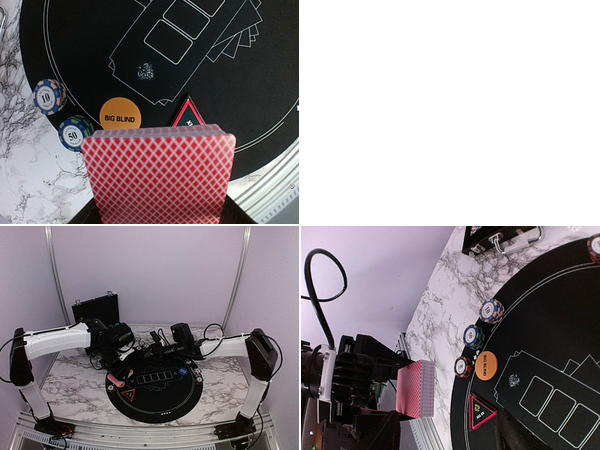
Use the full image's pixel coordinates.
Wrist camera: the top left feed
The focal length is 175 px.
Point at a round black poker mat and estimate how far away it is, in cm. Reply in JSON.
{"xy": [94, 35], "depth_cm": 17.7}
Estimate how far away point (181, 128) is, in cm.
7.3
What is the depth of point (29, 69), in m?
0.182
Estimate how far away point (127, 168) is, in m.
0.067
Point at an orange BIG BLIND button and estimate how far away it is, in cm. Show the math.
Location: (120, 118)
Opposite edges: (99, 114), (139, 112)
Span in pixels = √((139 − 99)² + (114 − 112)²) = 40 px
True span ≈ 4.7 cm
Depth = focal length × true span / span in pixels = 175 × 4.7 / 40 = 20.6 cm
